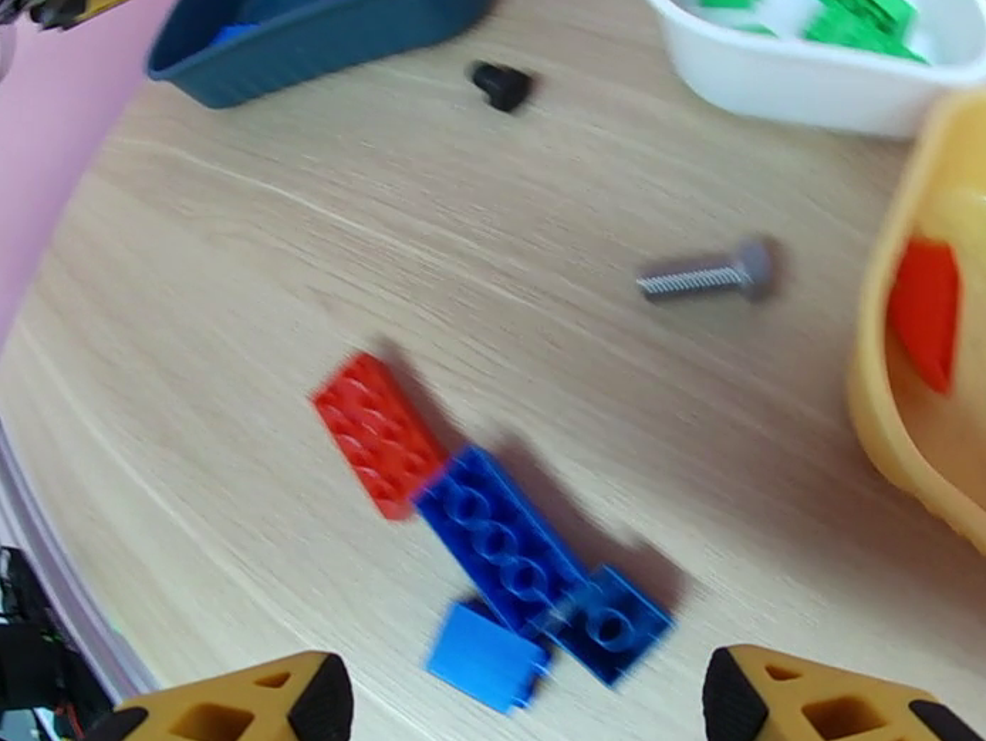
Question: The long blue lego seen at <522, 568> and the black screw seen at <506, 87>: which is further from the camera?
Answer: The black screw.

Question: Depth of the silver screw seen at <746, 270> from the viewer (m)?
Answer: ~0.199 meters.

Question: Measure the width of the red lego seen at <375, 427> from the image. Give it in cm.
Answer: ~3.3 centimeters.

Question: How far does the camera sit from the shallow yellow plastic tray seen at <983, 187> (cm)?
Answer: ~18.3 centimeters.

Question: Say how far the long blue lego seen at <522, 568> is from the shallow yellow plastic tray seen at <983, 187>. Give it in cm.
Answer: ~25.1 centimeters.

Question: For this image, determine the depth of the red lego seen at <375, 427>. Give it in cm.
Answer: ~22.8 centimeters.

